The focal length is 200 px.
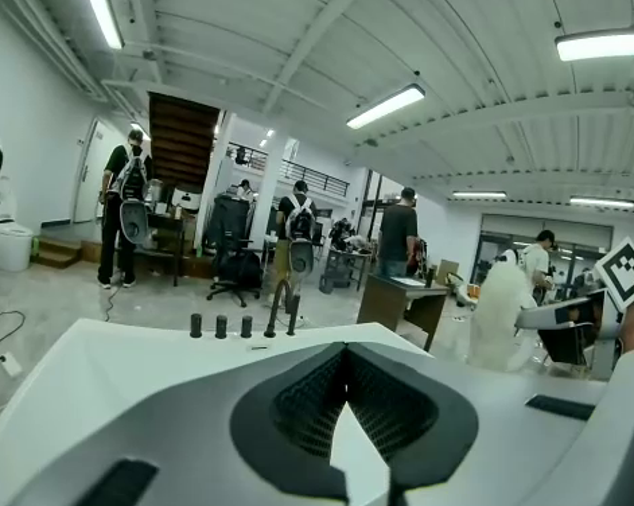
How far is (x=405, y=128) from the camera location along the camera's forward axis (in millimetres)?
2509

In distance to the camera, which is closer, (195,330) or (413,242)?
(195,330)

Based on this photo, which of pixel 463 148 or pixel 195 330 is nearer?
pixel 195 330

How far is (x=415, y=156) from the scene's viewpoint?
331.2 cm

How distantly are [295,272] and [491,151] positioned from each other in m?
3.366

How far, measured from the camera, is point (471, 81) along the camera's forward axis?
48.23 inches

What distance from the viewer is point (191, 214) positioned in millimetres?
3243

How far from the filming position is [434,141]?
2593 mm

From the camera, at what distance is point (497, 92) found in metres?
1.182

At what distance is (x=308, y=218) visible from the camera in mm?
2479

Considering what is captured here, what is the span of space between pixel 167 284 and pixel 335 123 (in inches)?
133.22

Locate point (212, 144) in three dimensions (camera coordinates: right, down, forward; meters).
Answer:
(-2.020, -2.010, 3.373)

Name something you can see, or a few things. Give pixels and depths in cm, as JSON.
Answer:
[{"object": "tub", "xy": [178, 354], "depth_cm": 58.2}]

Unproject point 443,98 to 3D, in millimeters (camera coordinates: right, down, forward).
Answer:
(1363, -1721, 1637)

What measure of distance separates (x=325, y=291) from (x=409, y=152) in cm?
294.7

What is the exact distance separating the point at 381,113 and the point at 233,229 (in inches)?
107.69

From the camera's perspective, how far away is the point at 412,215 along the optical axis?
6.794ft

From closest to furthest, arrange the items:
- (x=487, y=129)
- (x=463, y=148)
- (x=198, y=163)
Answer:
(x=487, y=129) → (x=463, y=148) → (x=198, y=163)
